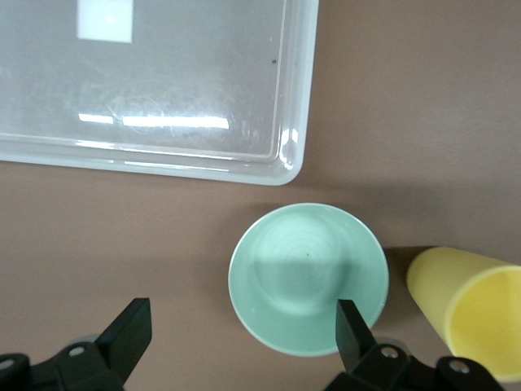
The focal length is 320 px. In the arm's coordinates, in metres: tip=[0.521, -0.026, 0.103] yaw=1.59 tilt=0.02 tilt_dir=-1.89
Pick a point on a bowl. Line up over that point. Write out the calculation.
Bowl: at (301, 270)
Spot straight below the gripper: (254, 259)
Gap right in the picture ≈ 0.042 m
Gap up in the picture ≈ -0.011 m
Picture right, in the arm's axes = (cos(yaw), sin(yaw)) = (cos(1.59), sin(1.59)) = (-0.019, 1.000)
Picture up, in the arm's axes = (-sin(yaw), cos(yaw)) = (-1.000, -0.019)
Move = gap right × picture right + gap up × picture up = 0.042 × (-0.019, 1.000) + (-0.011) × (-1.000, -0.019) = (0.010, 0.042) m
Target = tip + move = (0.521, -0.026) + (0.010, 0.042) = (0.531, 0.016) m
Length of the move = √(0.010² + 0.042²) = 0.043 m
Lined up already (within 0.02 m)? 0.043 ≥ 0.02, so no
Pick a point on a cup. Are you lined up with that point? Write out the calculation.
Cup: at (472, 314)
Spot straight below the gripper: (254, 259)
Gap right in the picture ≈ 0.167 m
Gap up in the picture ≈ -0.034 m
Picture right, in the arm's axes = (cos(yaw), sin(yaw)) = (cos(1.59), sin(1.59)) = (-0.019, 1.000)
Picture up, in the arm's axes = (-sin(yaw), cos(yaw)) = (-1.000, -0.019)
Move = gap right × picture right + gap up × picture up = 0.167 × (-0.019, 1.000) + (-0.034) × (-1.000, -0.019) = (0.031, 0.168) m
Target = tip + move = (0.521, -0.026) + (0.031, 0.168) = (0.552, 0.142) m
Length of the move = √(0.031² + 0.168²) = 0.171 m
Lined up (within 0.02 m)? 0.171 ≥ 0.02, so no
